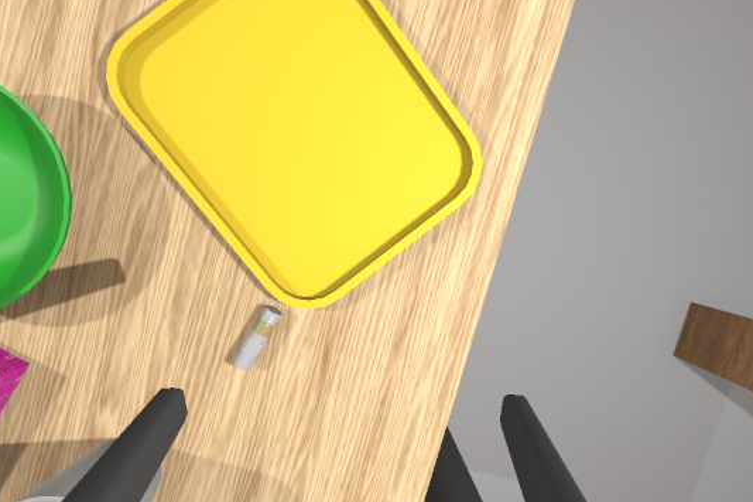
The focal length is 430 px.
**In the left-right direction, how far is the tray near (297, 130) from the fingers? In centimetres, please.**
Seen from the wrist camera, the tray near (297, 130) is offset from the fingertips by 5.4 centimetres left.

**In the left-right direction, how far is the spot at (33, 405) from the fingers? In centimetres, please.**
Seen from the wrist camera, the spot at (33, 405) is offset from the fingertips by 25.6 centimetres left.

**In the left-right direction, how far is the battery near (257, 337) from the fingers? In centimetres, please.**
Seen from the wrist camera, the battery near (257, 337) is offset from the fingertips by 8.4 centimetres left.

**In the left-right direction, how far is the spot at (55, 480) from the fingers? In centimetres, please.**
Seen from the wrist camera, the spot at (55, 480) is offset from the fingertips by 19.5 centimetres left.

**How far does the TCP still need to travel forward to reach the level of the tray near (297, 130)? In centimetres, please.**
The forward offset of the tray near (297, 130) from the gripper's fingertips along the approach axis is 23.6 centimetres.

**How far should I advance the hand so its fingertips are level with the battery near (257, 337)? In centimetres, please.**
The forward distance from the fingertips along the approach axis to the battery near (257, 337) is 17.8 centimetres.

